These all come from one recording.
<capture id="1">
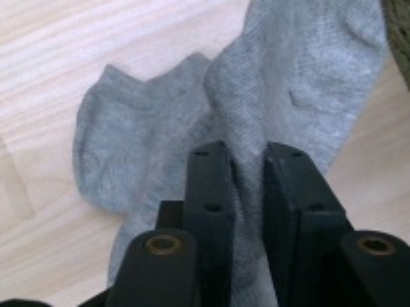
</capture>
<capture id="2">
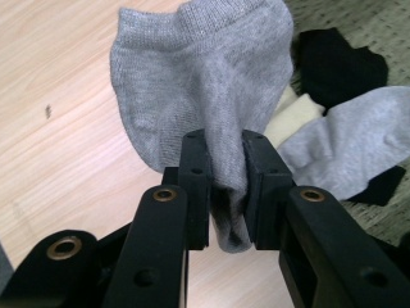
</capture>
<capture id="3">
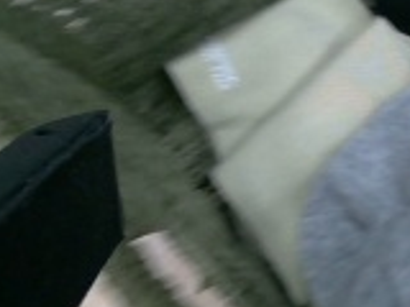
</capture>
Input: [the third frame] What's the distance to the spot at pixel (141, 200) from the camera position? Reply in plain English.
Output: Estimated at 15.1 cm.
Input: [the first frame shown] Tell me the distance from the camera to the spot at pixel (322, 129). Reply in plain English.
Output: Somewhere near 15.8 cm.
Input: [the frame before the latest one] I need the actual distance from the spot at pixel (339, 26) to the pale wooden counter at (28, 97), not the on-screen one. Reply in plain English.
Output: My estimate is 35.7 cm.
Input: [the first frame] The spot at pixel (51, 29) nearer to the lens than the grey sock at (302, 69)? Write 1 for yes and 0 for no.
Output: 0
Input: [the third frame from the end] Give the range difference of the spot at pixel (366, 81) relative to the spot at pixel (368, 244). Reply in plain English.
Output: That's about 7.6 cm.
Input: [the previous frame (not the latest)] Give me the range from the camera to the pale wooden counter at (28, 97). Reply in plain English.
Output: Estimated at 31.4 cm.
